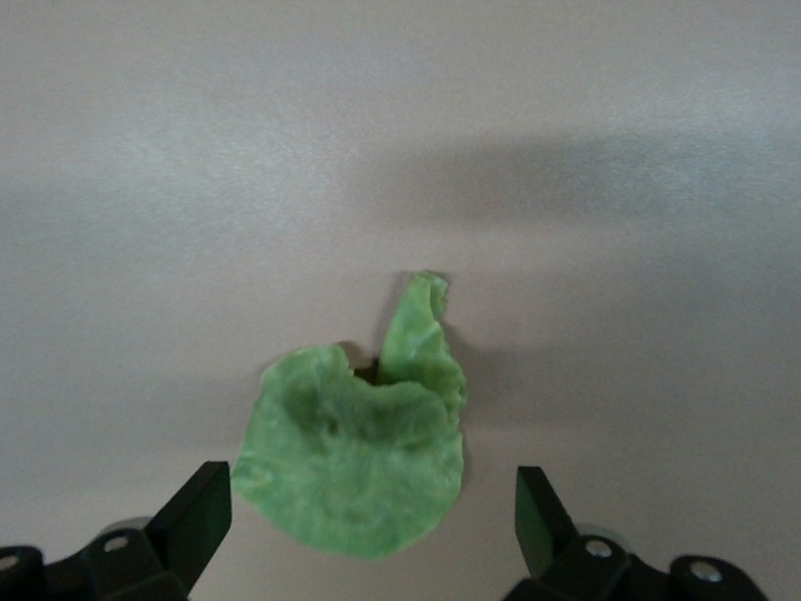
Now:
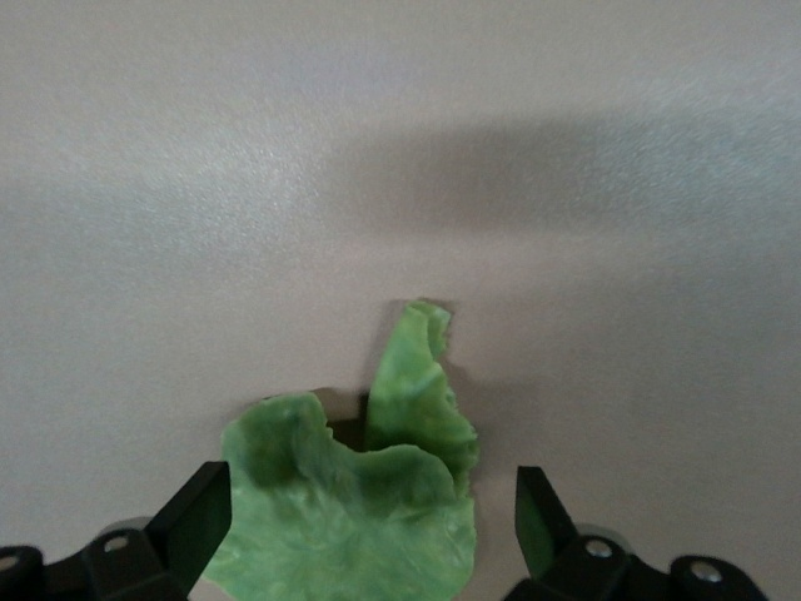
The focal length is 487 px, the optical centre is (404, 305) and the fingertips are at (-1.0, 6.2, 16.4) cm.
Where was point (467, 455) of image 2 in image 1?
[458, 397]
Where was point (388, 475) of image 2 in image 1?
[396, 408]
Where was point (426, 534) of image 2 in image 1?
[423, 459]
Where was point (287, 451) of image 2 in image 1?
[314, 391]
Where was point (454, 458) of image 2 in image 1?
[448, 399]
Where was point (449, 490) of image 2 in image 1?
[443, 423]
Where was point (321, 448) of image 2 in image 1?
[342, 387]
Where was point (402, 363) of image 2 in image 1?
[408, 320]
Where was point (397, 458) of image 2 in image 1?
[403, 394]
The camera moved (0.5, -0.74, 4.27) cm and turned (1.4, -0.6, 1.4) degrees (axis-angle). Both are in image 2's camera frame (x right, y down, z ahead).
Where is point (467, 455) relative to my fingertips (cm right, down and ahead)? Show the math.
In image 1: (458, 397)
Lens distortion: small
Corrected for the turn = (458, 397) rotated by (-1.4, 0.6, -1.4) degrees = (466, 408)
Disparity in y = 408 − 455 = -47 px
Pixels from centre = 408 − 305 = 103 px
Depth = (focal length × move down − pixels from centre × move ahead) ÷ disparity = (487 × (-0.74) − 103 × 4.27) ÷ (-47) = (-360.38 − 439.81) ÷ (-47) = -800.19 ÷ (-47) = 17.0 cm
Right of the camera = (x − centre x) × depth ÷ focal length = (467 − 404) × 17.0 ÷ 487 = 2.2 cm
Down from the camera = (y − centre y) × depth ÷ focal length = (455 − 305) × 17.0 ÷ 487 = 5.2 cm
Offset = (right, down, depth) − fingertips = (2.2, 5.2, 17.0) − (-1.0, 6.2, 16.4) = (3.2, -1.0, 0.6) cm
If I closed now, would that point be between the fingertips? maybe
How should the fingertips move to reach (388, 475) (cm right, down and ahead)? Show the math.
In image 1: (396, 408)
Lens distortion: small
Corrected for the turn = (396, 408) rotated by (-1.4, 0.6, -1.4) degrees = (404, 421)
Disparity in y = 421 − 475 = -54 px
Pixels from centre = 421 − 305 = 116 px
Depth = (focal length × move down − pixels from centre × move ahead) ÷ disparity = (487 × (-0.74) − 116 × 4.27) ÷ (-54) = (-360.38 − 495.32) ÷ (-54) = -855.7 ÷ (-54) = 15.8 cm
Right of the camera = (x − centre x) × depth ÷ focal length = (388 − 404) × 15.8 ÷ 487 = -0.5 cm
Down from the camera = (y − centre y) × depth ÷ focal length = (475 − 305) × 15.8 ÷ 487 = 5.5 cm
Offset = (right, down, depth) − fingertips = (-0.5, 5.5, 15.8) − (-1.0, 6.2, 16.4) = (0.5, -0.7, -0.6) cm
If I closed now, would that point be between the fingertips? yes
